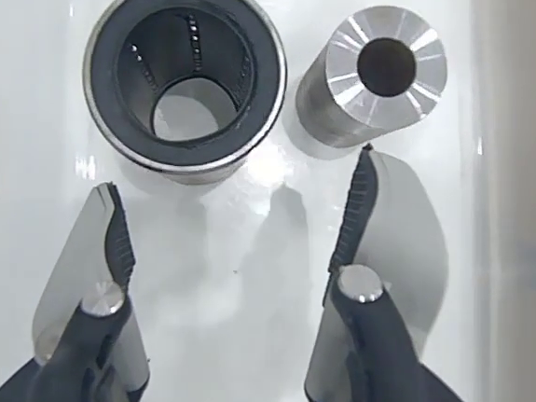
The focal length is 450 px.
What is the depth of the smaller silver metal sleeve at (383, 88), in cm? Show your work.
True span ≈ 3.6 cm
Edge pixels: (323, 47), (424, 117)
Apparent span = √((424 − 323)² + (117 − 47)²) = 123 px
Distance from the camera = focal length × true span / apparent span = 450 × 3.6 / 123 = 13.2 cm
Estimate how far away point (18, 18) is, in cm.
15.2
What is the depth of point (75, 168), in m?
0.17
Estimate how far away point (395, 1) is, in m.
0.18
